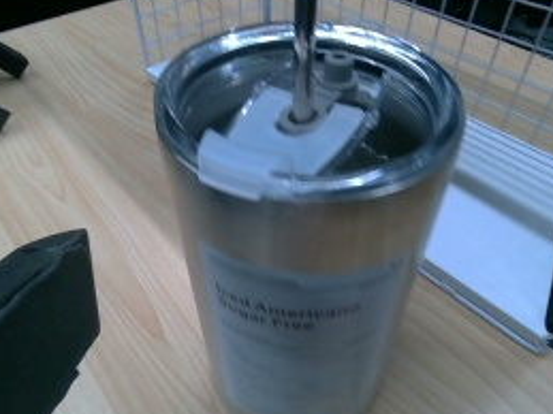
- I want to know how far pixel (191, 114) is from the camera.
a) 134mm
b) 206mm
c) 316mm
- a)
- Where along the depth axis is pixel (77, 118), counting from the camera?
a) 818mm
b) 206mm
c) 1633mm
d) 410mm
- d)
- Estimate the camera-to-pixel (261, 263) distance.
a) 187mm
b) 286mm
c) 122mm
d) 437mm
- c)
